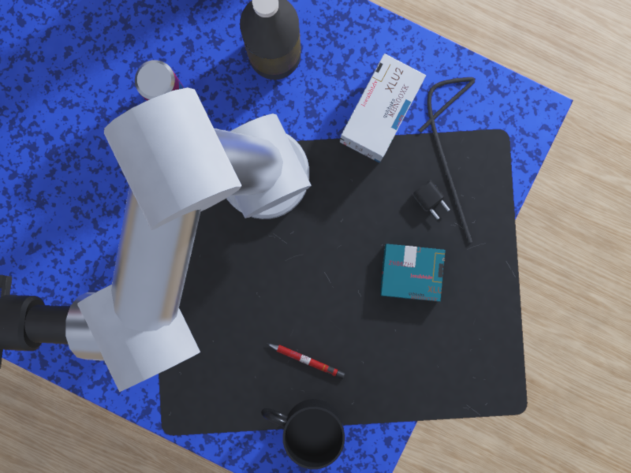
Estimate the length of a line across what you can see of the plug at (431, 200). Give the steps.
Actual span ~ 3.3 cm
Endpoints: (422, 208), (441, 193)
Span in the image = sqrt((441 - 422)**2 + (208 - 193)**2) = 24 px
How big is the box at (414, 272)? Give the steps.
Actual span ~ 8.3 cm
Endpoints: (383, 269), (441, 275)
Span in the image = sqrt((441 - 383)**2 + (275 - 269)**2) = 58 px
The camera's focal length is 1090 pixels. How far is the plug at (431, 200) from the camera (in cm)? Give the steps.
Distance from the camera = focal length * actual span / span in the image = 1090 * 3.3 / 24 = 149.9 cm
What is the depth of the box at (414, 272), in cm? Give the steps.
Distance from the camera = focal length * actual span / span in the image = 1090 * 8.3 / 58 = 156.0 cm
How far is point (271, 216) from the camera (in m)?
1.54
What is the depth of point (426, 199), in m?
1.54
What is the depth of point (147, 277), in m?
1.10
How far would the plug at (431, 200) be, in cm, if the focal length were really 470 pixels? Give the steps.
Distance from the camera = focal length * actual span / span in the image = 470 * 3.3 / 24 = 64.6 cm
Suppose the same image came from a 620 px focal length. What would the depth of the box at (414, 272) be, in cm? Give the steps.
Distance from the camera = focal length * actual span / span in the image = 620 * 8.3 / 58 = 88.7 cm
